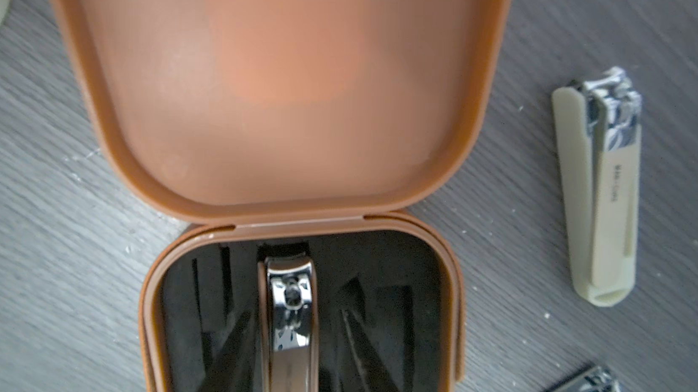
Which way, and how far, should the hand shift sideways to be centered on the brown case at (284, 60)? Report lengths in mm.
Left 7 millimetres
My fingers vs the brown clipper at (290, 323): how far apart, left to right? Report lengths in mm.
Left 5 millimetres
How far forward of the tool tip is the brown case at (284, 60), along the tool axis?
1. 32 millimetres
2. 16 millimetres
2
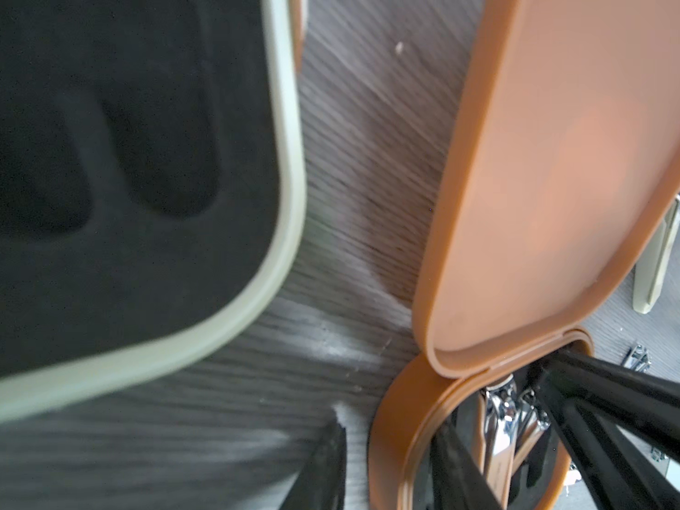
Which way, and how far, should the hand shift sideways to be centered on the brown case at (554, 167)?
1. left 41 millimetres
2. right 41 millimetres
2
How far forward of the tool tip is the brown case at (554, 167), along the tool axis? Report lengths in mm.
13 millimetres
